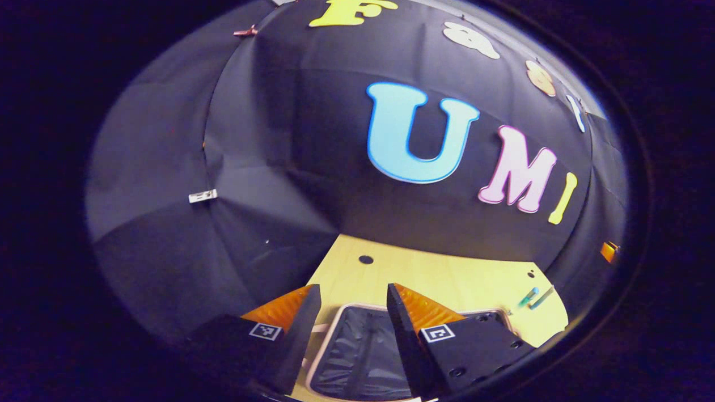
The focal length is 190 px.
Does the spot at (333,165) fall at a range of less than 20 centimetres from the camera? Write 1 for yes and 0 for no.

0

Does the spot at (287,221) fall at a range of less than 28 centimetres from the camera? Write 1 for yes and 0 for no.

0

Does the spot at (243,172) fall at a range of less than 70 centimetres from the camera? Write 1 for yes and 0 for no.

1

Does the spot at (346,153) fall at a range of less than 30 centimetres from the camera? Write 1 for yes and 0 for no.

0

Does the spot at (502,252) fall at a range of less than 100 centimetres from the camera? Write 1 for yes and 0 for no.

1

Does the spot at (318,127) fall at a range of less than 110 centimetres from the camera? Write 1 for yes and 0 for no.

1

